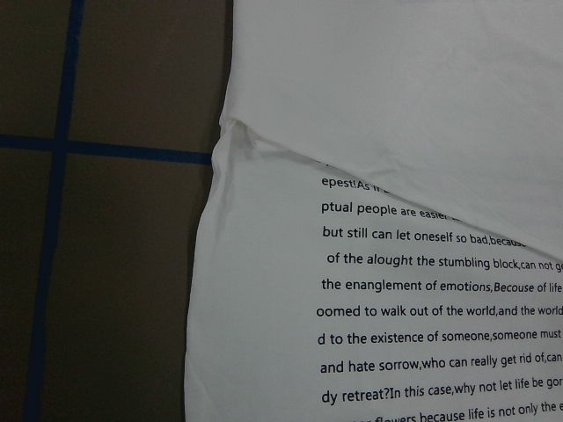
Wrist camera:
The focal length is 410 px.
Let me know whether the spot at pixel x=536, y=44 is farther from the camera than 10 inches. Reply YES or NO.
YES
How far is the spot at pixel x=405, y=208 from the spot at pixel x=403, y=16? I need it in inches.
around 8.0 inches
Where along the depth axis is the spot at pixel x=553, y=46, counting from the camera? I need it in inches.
around 18.8 inches
